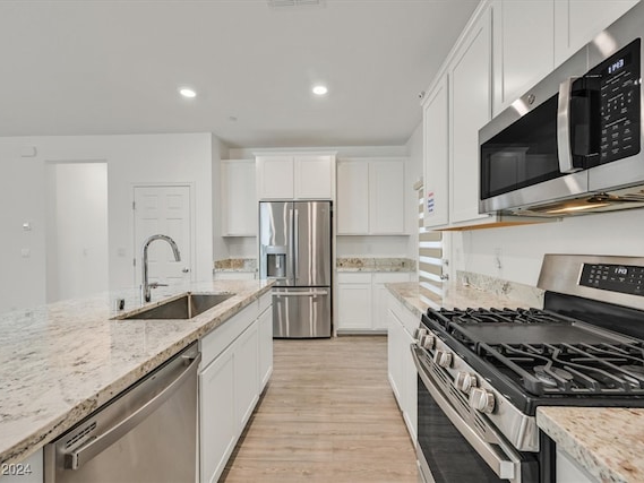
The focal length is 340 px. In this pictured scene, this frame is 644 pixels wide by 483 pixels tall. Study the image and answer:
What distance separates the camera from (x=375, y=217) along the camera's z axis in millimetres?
4769

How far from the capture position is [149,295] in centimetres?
207

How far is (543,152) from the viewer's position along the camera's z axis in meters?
1.08

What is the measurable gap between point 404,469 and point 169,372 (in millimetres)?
1426

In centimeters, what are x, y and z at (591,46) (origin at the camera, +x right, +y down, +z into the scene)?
(69, -50, 86)

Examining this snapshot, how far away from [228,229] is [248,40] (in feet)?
9.37

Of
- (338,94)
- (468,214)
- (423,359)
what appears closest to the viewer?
(423,359)

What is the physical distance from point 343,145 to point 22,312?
4.15 metres

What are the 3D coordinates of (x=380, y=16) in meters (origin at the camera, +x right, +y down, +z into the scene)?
(0.38, -1.46, 2.20)

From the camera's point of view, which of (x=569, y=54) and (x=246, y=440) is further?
(x=246, y=440)

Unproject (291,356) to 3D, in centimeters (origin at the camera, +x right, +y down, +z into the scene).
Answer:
(-33, 127, 374)

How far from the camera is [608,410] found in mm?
630

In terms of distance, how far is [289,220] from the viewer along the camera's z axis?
4460 mm

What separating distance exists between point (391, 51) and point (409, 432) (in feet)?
8.91

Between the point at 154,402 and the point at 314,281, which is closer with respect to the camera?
the point at 154,402

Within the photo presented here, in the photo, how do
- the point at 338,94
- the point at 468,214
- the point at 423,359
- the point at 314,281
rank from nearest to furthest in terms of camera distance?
the point at 423,359
the point at 468,214
the point at 338,94
the point at 314,281

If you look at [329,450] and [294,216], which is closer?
[329,450]

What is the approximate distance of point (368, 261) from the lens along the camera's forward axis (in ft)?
16.5

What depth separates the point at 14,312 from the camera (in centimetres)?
172

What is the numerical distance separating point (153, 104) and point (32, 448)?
3.74m

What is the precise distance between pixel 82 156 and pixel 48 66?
1946 mm

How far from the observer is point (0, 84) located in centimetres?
324

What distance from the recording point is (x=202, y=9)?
215 cm
